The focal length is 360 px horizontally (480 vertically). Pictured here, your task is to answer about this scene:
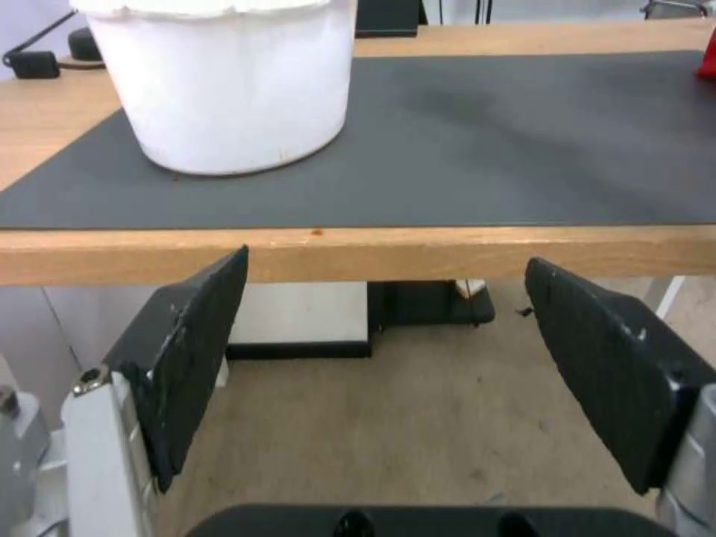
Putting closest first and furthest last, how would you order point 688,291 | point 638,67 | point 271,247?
1. point 271,247
2. point 638,67
3. point 688,291

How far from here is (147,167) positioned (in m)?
0.31

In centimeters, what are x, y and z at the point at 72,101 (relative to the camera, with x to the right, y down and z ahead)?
(-35.2, -15.7, 44.7)

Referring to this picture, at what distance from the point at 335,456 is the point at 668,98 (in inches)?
34.38

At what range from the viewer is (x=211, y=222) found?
25.2 cm

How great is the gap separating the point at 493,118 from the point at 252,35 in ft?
0.82

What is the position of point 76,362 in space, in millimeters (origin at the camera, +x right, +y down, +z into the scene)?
(-906, 228, 1167)

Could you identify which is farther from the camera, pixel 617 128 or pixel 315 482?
pixel 315 482

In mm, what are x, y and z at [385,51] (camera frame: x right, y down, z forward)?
(49, -270, 597)

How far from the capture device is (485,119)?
375 mm

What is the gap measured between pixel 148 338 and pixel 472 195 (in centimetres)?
23.7

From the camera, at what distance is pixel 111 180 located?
0.968 ft

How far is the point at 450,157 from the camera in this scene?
31.4 cm

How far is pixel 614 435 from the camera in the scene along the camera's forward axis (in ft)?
0.29

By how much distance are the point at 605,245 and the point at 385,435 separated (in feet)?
2.80

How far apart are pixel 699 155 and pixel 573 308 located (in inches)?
12.97

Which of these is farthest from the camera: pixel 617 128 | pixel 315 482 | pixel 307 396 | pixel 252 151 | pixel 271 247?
pixel 307 396

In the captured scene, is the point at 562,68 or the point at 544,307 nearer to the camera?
the point at 544,307

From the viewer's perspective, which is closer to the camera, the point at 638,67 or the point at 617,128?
the point at 617,128

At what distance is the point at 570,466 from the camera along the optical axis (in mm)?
932

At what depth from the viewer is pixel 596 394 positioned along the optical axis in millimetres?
95

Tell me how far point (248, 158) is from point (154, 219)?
78 mm

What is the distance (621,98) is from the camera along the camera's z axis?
1.370ft
